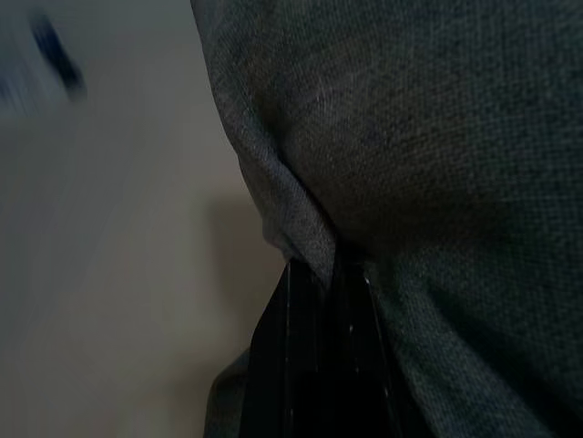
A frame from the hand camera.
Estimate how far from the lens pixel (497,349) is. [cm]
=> 6.1 cm
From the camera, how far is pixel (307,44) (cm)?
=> 7.0 cm
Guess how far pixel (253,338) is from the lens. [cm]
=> 7.1 cm
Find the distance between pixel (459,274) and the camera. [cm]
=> 6.3 cm
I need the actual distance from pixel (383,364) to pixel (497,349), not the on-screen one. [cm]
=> 1.9 cm
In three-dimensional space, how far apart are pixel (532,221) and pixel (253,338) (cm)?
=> 5.1 cm
